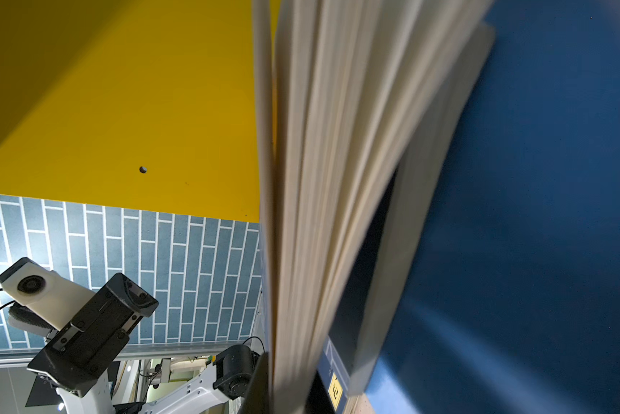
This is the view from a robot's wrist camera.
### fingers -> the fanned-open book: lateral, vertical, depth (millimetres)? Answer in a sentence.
Using the gripper's own axes, the move from the fingertips to the fanned-open book is 15 mm to the right, 91 mm up and 5 mm back.

